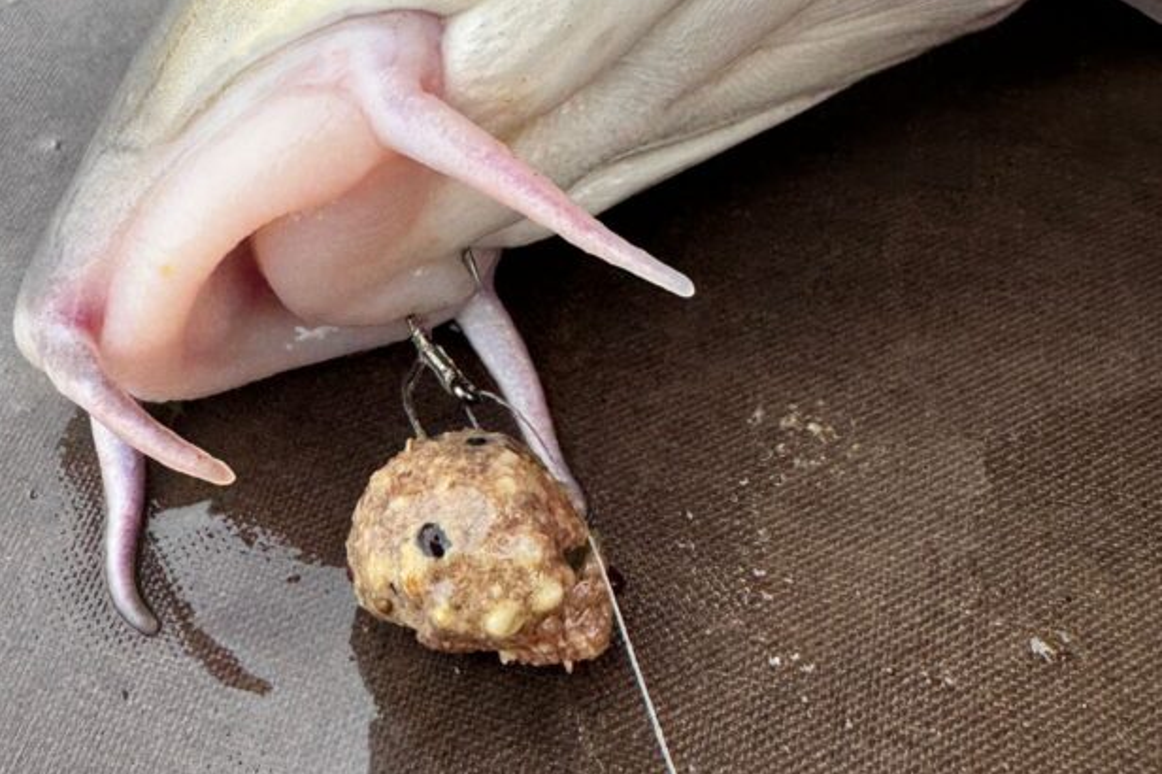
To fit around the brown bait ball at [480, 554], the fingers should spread 2.0 cm.
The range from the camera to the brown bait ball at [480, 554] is 14.5 cm.
